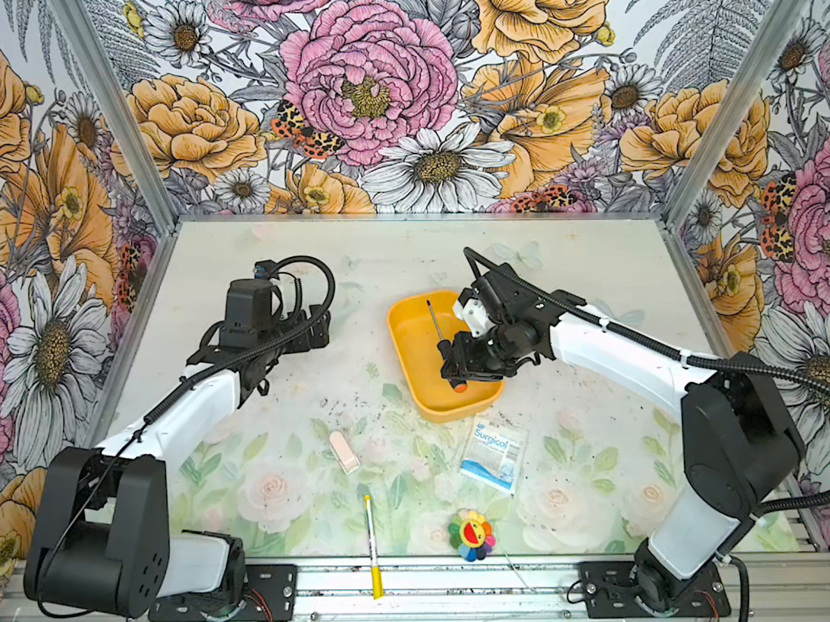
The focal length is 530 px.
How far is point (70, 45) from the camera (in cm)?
91.0
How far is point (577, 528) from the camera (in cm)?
81.5
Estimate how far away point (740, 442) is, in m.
0.468
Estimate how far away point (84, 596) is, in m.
0.425
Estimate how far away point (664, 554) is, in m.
0.641
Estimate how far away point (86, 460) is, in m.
0.444
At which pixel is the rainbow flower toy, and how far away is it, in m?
(469, 532), 0.793 m
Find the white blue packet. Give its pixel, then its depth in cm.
(494, 454), 87.8 cm
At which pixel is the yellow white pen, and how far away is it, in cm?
(377, 577), 76.6 cm
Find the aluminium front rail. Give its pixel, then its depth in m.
(531, 616), 0.740 m
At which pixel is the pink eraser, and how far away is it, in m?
(344, 454), 0.857 m
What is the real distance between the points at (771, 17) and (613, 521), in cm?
88.2
